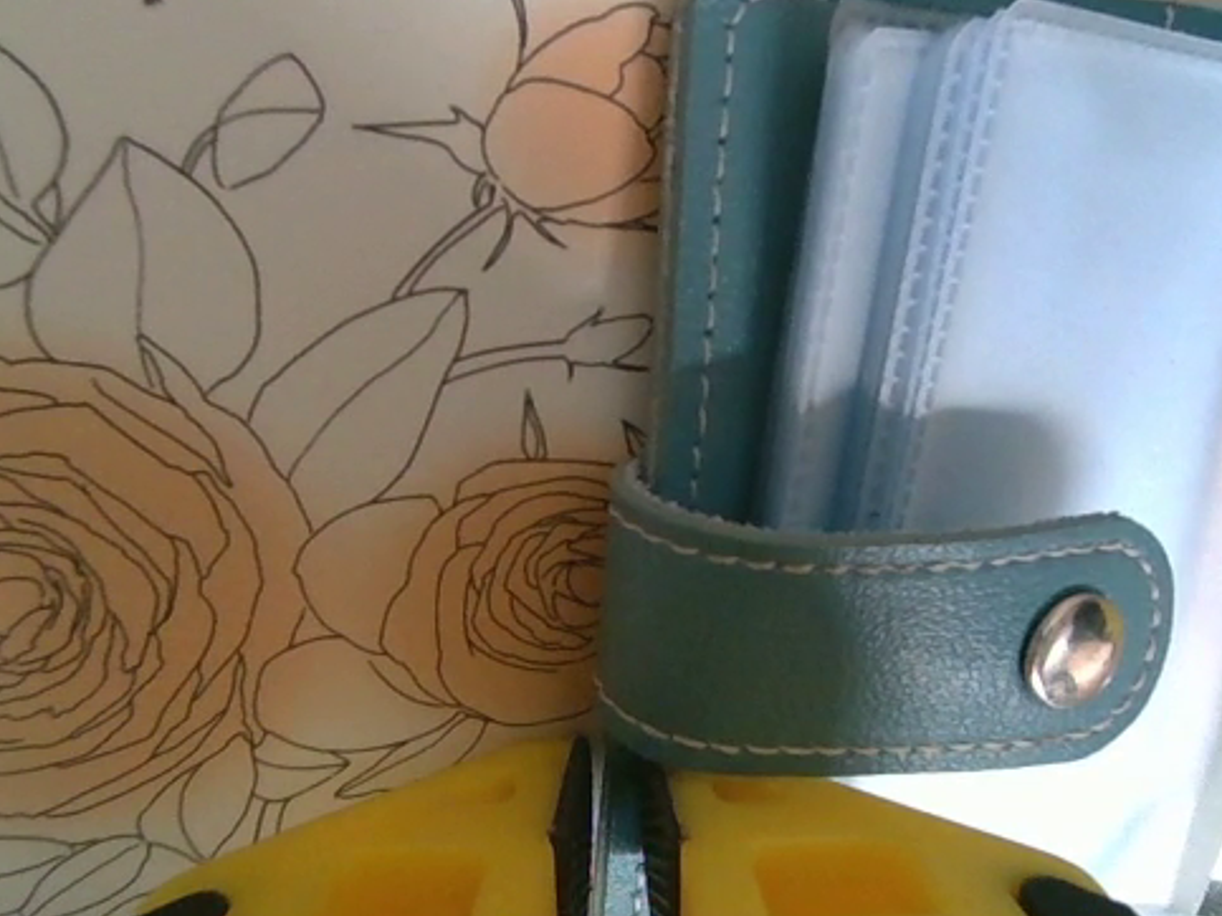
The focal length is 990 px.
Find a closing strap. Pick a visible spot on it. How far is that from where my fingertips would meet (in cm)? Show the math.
Where the fingertips would meet: pixel (624, 779), depth ≈ 9.4 cm
Closing strap: pixel (762, 651), depth ≈ 7.1 cm
Ahead = object depth − fingertip depth = 7.1 − 9.4 = -2.3 cm
Right of the fingertips ≈ 0.9 cm
Down from the fingertips ≈ -1.8 cm
Straight-line distance = √(ahead² + right² + down²) = √((-2.3)² + 0.9² + (-1.8)²) = 3.1 cm
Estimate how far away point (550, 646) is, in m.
0.089
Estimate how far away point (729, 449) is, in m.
0.081
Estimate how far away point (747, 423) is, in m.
0.081
